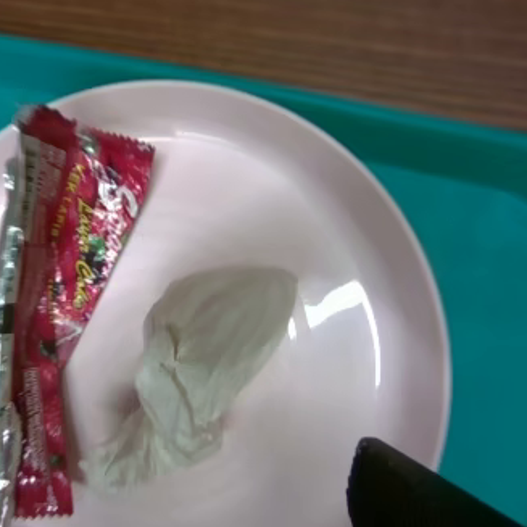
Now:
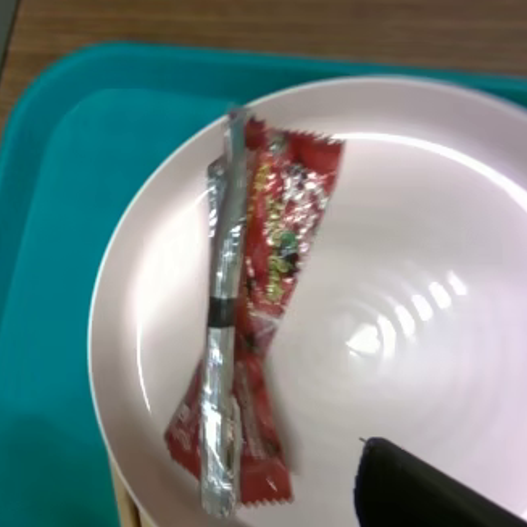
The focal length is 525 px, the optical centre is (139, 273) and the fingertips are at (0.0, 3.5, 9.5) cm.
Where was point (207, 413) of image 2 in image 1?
out of view
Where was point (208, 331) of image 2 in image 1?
out of view
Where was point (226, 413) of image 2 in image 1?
[3, 422]
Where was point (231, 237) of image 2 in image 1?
[12, 241]
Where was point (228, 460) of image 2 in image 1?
[4, 471]
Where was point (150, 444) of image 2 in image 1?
out of view
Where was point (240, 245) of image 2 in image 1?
[29, 249]
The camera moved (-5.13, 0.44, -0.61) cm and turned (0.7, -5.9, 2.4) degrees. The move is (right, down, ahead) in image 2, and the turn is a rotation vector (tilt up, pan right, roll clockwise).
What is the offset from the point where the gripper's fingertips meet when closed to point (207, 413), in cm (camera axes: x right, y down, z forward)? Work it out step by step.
In image 1: out of view, so can't triangulate
Depth by eye ≈ 17.6 cm
Right of the camera = (x - centre x) · depth / focal length = (207 - 139) · 17.6 / 525 = 2.3 cm
Down from the camera = (y - centre y) · depth / focal length = (413 - 273) · 17.6 / 525 = 4.7 cm
From the fingertips = (right, down, depth) - fingertips = (2.3, 4.7, 17.6) - (0.0, 3.5, 9.5) = (2.3, 1.2, 8.1) cm
Between the fingers? no
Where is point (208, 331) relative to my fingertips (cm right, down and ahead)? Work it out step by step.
In image 1: out of view, so can't triangulate
Depth by eye ≈ 17.1 cm
Right of the camera = (x - centre x) · depth / focal length = (208 - 139) · 17.1 / 525 = 2.2 cm
Down from the camera = (y - centre y) · depth / focal length = (331 - 273) · 17.1 / 525 = 1.9 cm
From the fingertips = (right, down, depth) - fingertips = (2.2, 1.9, 17.1) - (0.0, 3.5, 9.5) = (2.2, -1.6, 7.6) cm
Between the fingers? no
